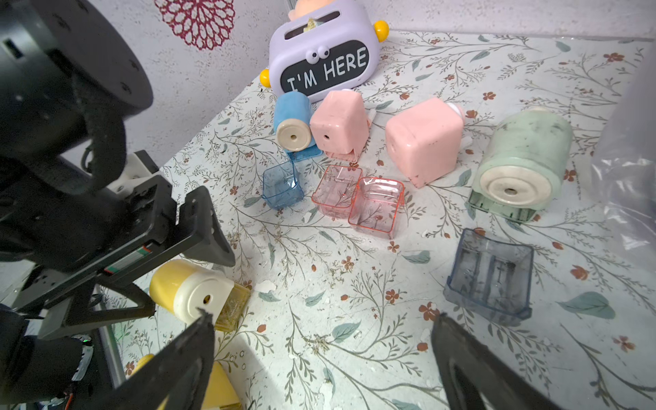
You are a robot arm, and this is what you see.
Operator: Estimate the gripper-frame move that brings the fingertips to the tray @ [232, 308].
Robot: Left 0.106 metres, down 0.130 metres, forward 0.118 metres
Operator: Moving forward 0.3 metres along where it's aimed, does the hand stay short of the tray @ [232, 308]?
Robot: No
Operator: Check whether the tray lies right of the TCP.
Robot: No
